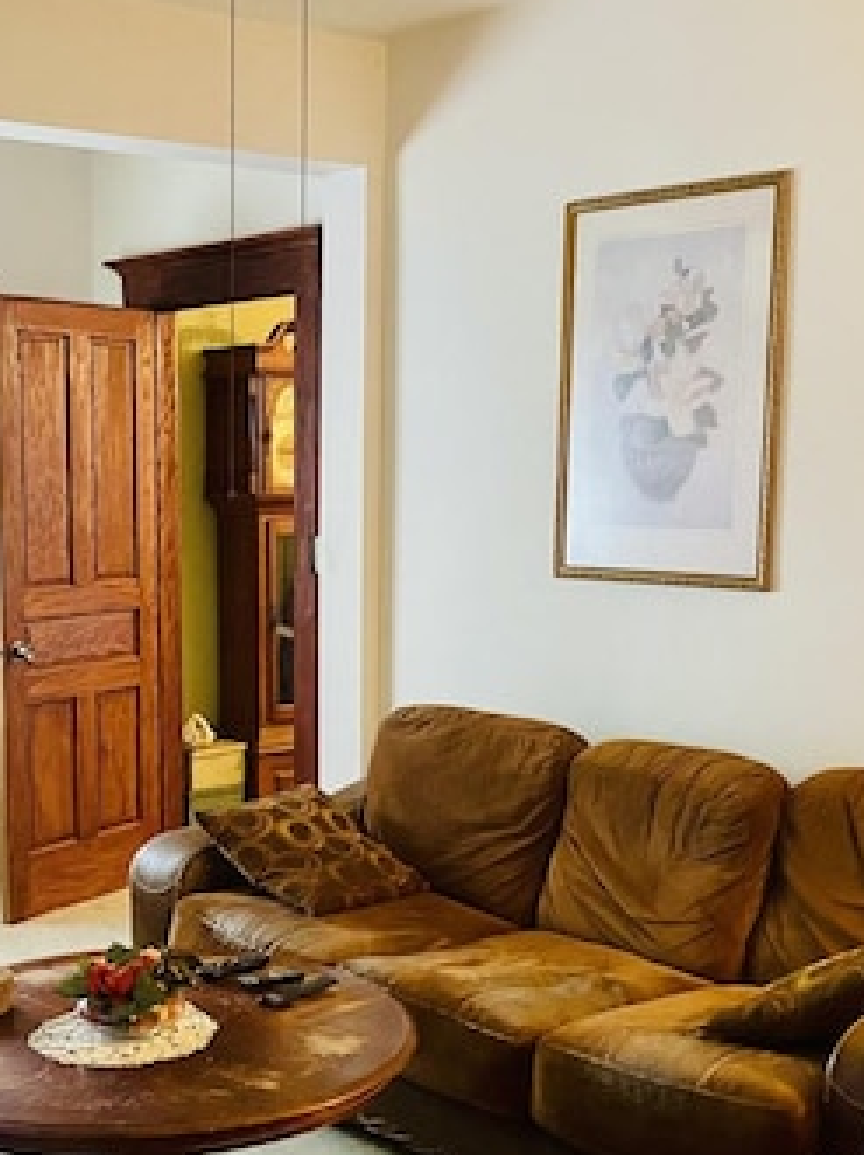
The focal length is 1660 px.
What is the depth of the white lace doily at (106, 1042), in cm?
296.8
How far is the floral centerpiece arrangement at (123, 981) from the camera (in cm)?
299.6
